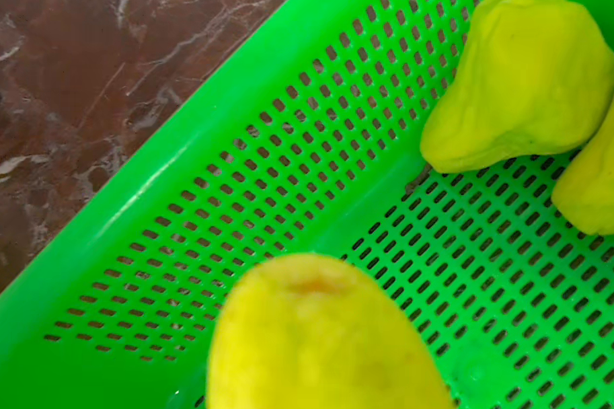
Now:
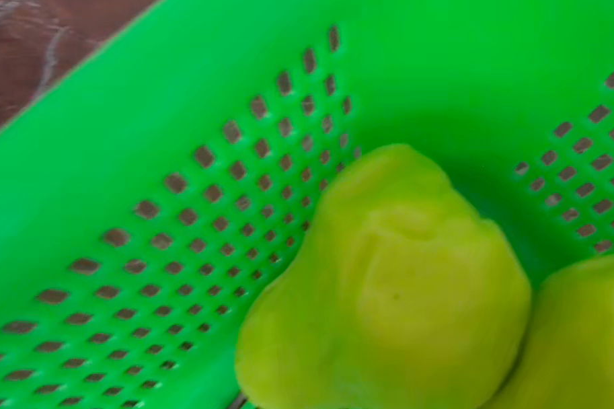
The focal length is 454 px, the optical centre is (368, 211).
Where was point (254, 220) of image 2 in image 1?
[433, 31]
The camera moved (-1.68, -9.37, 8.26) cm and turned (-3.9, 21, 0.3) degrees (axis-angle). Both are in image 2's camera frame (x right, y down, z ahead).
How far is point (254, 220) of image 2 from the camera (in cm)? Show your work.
Match in image 1: (433, 31)
Lens distortion: small, but non-square pixels can throw off triangulation
Estimated depth: about 11.8 cm
